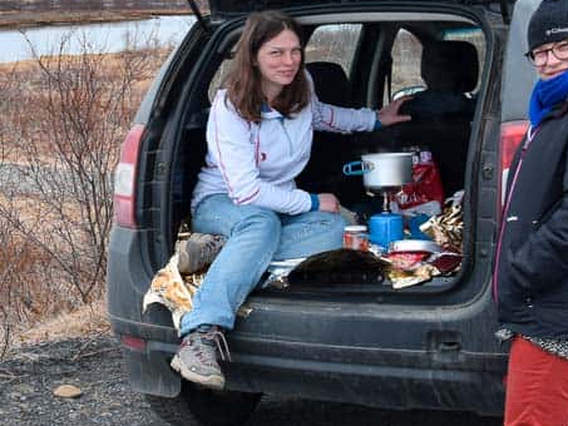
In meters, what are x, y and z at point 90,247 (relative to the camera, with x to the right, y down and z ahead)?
(-1.41, 0.25, 8.73)

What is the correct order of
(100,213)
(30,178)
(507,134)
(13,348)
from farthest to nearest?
(30,178)
(100,213)
(13,348)
(507,134)

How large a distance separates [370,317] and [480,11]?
1122 mm

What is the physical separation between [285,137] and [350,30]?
5.05ft

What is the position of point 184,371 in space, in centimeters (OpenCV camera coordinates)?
(-32, 51, 389)

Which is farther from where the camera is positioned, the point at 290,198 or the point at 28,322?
the point at 28,322

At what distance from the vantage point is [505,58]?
3.89 metres

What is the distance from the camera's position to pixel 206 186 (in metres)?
4.46

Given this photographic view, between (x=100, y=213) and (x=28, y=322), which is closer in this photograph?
(x=28, y=322)

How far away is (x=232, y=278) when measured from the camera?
397 cm

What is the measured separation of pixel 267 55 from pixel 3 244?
4.01 m

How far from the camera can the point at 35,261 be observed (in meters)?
8.22

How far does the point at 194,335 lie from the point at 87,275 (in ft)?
13.1

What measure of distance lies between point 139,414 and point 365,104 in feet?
6.29

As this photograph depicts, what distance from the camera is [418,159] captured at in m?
4.71

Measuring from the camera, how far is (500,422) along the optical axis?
496 centimetres

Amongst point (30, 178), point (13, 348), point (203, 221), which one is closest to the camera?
point (203, 221)

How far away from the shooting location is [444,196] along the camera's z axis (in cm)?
483

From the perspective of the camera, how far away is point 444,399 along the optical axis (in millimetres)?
3749

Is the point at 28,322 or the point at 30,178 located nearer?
the point at 28,322

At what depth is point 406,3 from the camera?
14.2 ft

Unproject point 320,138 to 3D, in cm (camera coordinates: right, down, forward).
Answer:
(15, -31, 512)

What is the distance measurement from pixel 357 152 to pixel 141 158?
112 cm
